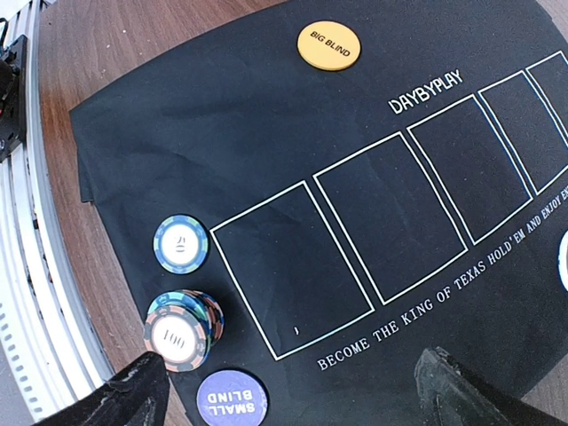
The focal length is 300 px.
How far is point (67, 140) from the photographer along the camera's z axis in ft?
0.733

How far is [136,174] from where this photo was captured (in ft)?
0.661

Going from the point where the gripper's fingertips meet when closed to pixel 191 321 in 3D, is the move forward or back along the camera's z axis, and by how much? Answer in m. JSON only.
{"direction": "forward", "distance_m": 0.059}

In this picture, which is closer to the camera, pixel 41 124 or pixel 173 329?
pixel 173 329

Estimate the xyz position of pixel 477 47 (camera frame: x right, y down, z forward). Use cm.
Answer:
(16.8, -14.5, 20.4)

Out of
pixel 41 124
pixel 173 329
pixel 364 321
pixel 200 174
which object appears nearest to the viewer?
pixel 173 329

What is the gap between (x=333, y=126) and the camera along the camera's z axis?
7.90 inches

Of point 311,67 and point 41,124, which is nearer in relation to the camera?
point 311,67

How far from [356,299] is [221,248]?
0.303 ft

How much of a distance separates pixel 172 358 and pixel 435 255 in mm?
174

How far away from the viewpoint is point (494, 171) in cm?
18.7

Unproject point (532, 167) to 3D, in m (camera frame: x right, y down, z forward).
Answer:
(0.197, -0.035, 0.185)

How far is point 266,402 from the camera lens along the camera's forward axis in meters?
0.168

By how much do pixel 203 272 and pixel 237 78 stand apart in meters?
0.142

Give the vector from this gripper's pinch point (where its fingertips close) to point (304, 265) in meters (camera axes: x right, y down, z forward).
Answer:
(0.009, -0.020, 0.095)

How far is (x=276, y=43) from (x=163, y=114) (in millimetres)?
103

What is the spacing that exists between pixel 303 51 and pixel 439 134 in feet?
0.393

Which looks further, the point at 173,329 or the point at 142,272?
the point at 142,272

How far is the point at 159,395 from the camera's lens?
0.085m

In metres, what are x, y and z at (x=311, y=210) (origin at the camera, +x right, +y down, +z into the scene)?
(0.015, 0.000, 0.193)

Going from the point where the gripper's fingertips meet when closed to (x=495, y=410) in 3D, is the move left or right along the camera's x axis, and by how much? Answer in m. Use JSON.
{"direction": "right", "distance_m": 0.049}

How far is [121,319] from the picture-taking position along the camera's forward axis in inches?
7.55

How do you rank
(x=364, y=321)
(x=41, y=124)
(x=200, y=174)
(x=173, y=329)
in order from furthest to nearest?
(x=41, y=124) > (x=200, y=174) > (x=364, y=321) > (x=173, y=329)

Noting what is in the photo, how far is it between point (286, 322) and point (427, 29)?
10.17 inches

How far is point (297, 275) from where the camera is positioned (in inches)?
7.32

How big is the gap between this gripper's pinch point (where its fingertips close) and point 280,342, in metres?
0.092

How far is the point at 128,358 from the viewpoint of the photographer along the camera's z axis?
18.6 cm
